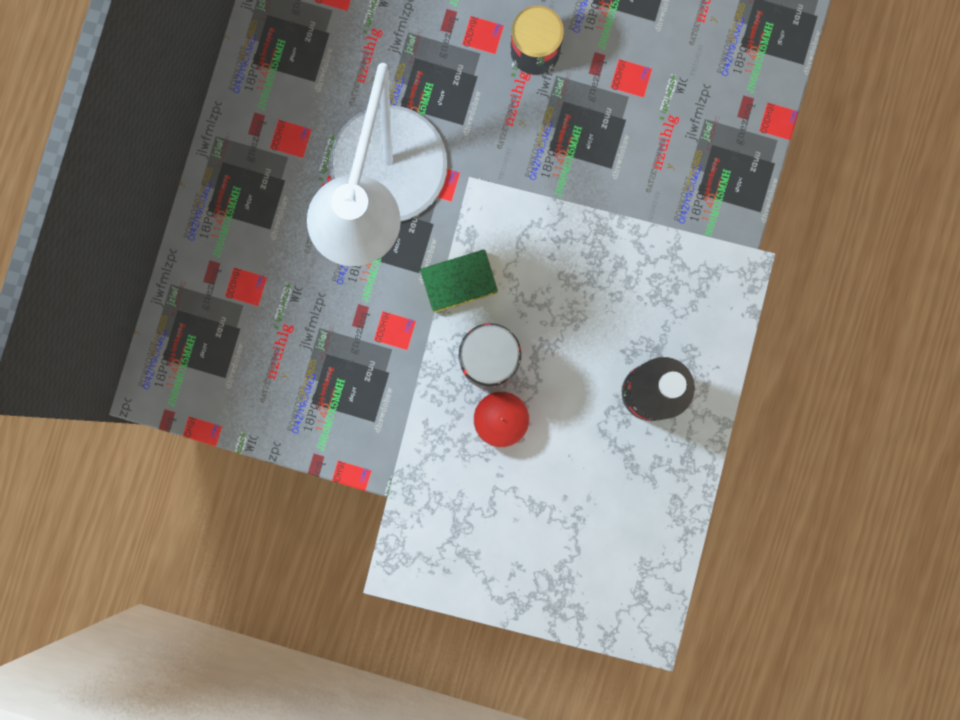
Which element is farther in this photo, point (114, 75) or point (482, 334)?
point (482, 334)

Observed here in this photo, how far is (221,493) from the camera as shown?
10.718 feet

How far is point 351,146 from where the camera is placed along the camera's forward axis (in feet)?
7.98

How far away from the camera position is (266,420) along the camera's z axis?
2433 mm

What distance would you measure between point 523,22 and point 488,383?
46.0cm

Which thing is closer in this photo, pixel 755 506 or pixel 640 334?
pixel 640 334

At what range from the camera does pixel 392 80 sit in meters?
2.45

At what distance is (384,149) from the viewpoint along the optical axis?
2371 millimetres

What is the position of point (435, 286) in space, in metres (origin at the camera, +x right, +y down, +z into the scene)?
(-0.058, -0.096, 2.408)

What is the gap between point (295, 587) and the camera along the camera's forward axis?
3259 millimetres

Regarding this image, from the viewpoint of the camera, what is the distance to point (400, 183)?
2.43m

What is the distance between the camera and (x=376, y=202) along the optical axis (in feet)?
6.70

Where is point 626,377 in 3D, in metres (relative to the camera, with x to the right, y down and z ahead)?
(0.191, 0.023, 2.409)

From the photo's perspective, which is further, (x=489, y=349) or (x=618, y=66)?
(x=618, y=66)

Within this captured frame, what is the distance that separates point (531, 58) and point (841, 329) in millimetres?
1142

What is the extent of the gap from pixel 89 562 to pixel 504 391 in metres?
1.17

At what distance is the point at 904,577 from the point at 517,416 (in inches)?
46.18

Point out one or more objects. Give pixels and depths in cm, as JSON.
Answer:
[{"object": "bottle", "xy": [658, 389], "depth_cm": 216.4}, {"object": "jar", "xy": [489, 356], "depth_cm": 228.6}]
